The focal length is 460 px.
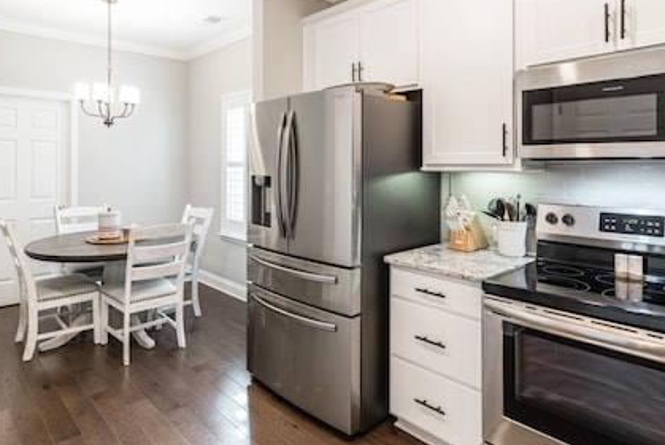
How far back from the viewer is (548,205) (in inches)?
90.6

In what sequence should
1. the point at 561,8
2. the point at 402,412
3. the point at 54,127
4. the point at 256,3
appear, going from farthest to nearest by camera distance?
the point at 54,127
the point at 256,3
the point at 402,412
the point at 561,8

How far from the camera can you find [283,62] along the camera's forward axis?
10.3ft

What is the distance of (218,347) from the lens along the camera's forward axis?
3.64 metres

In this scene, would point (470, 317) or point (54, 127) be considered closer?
point (470, 317)

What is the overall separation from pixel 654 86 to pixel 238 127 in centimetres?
382

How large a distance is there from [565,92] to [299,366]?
194 centimetres

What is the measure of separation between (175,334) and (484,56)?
10.4 feet

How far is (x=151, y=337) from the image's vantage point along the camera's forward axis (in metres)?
3.82

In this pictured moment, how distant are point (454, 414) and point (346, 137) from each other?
1.39 m

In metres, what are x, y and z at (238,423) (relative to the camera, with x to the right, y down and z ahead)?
(-0.52, 1.08, 2.62)

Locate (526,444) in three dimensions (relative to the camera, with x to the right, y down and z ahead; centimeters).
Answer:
(75, 85, 194)

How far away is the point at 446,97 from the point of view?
97.2 inches

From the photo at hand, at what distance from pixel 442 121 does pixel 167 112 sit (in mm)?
3985

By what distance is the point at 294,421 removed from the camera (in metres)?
2.67

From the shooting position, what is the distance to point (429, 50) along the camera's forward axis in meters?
2.50

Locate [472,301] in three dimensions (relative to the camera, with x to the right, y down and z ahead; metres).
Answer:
(0.62, 0.34, 2.15)

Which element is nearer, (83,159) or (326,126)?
(326,126)

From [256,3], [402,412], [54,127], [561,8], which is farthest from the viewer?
[54,127]

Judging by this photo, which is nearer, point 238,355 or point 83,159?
point 238,355

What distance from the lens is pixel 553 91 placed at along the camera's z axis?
2062 millimetres

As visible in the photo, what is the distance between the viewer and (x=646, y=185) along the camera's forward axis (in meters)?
2.14

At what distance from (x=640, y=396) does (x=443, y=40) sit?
179 cm
